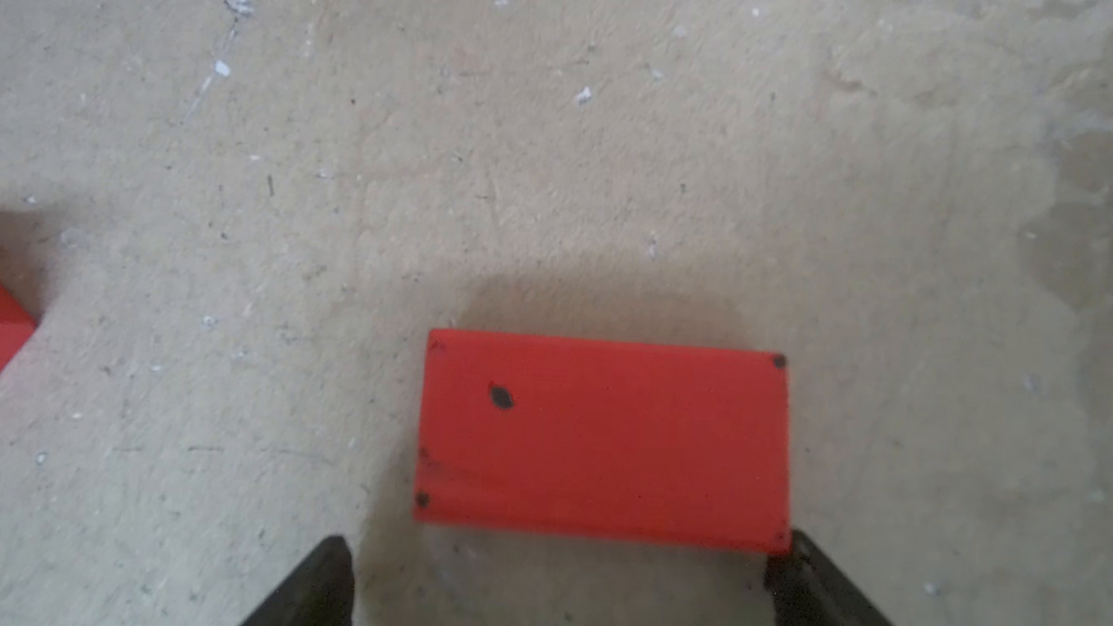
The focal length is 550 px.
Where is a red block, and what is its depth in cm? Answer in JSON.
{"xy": [572, 436], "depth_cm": 8.9}
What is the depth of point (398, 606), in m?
0.10
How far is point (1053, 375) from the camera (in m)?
0.10
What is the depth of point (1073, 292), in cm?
10.5
